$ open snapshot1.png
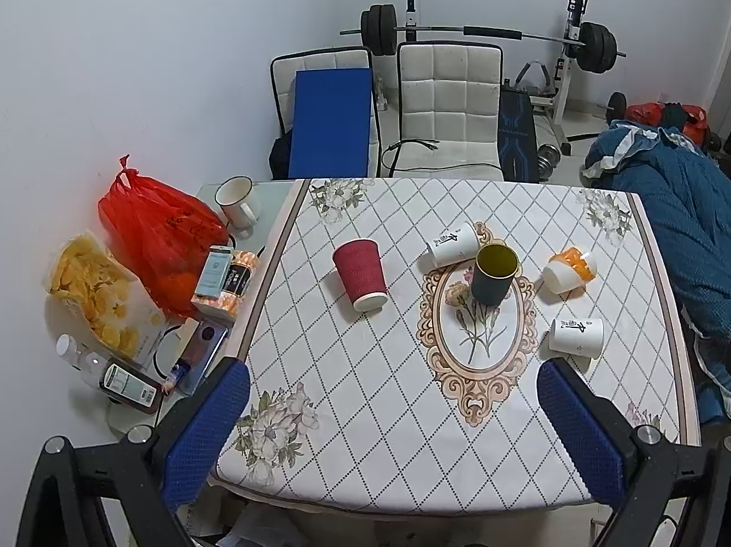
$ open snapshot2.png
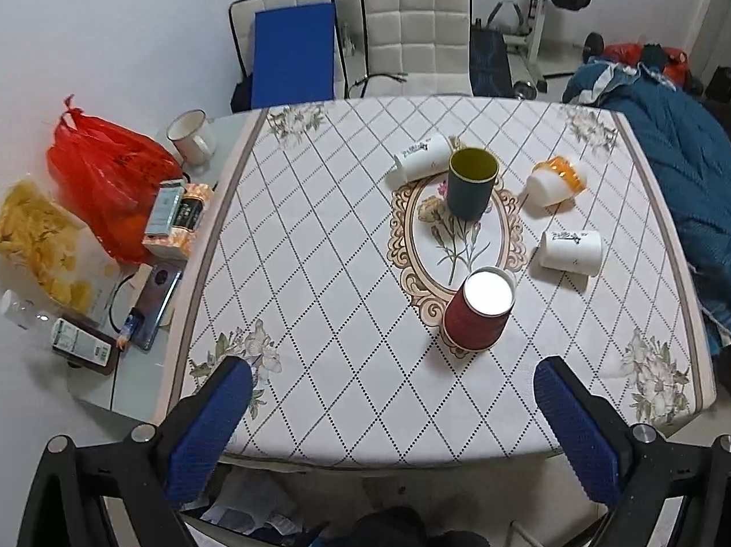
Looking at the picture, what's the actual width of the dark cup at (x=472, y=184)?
Approx. 6.7 centimeters
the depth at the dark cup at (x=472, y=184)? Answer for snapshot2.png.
Approx. 47.5 centimeters
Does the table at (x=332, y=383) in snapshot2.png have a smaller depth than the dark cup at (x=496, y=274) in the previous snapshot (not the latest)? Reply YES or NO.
YES
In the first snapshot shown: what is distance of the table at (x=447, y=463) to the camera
Approx. 47.1 centimeters
